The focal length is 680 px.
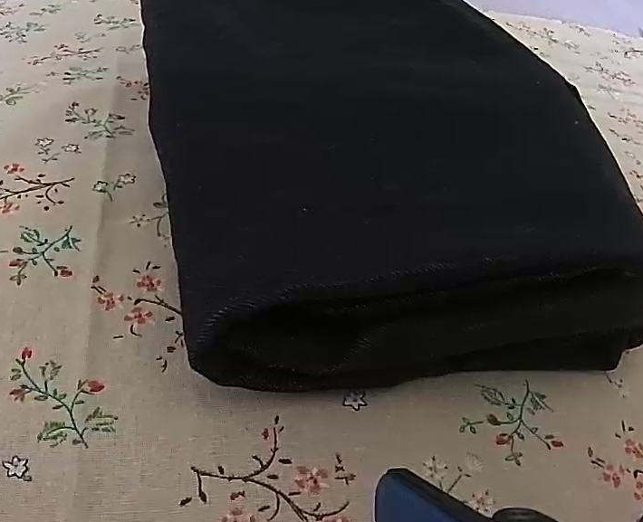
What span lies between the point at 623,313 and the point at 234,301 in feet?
0.579

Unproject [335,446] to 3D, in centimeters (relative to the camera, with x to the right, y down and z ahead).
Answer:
(0.6, 6.5, 23.5)

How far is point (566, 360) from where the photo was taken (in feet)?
0.939

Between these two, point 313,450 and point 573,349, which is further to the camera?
point 573,349

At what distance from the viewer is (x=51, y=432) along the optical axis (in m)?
0.218

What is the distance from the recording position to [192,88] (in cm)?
34.6

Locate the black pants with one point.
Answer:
(373, 166)

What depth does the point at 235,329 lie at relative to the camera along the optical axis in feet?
0.786

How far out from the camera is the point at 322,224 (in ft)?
0.880

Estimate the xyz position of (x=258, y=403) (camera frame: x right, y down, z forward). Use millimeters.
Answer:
(-23, 53, 245)

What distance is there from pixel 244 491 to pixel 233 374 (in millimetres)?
47

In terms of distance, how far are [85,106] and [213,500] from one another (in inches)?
11.71

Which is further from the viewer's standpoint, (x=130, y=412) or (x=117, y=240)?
(x=117, y=240)

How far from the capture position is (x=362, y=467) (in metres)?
0.230

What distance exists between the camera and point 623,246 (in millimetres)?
280

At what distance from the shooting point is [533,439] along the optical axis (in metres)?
0.254

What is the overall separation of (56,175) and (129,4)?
325mm

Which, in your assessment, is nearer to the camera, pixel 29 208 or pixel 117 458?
pixel 117 458
